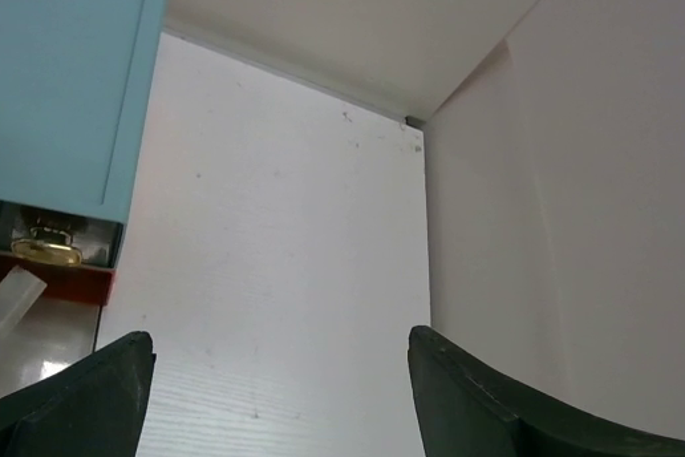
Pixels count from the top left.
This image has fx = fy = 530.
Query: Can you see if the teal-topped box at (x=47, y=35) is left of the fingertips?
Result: yes
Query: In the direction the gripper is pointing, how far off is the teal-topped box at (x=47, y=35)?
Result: 25.1 cm
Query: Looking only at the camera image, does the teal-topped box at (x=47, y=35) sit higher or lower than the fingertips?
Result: higher
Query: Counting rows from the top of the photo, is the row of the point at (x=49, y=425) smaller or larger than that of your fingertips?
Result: larger
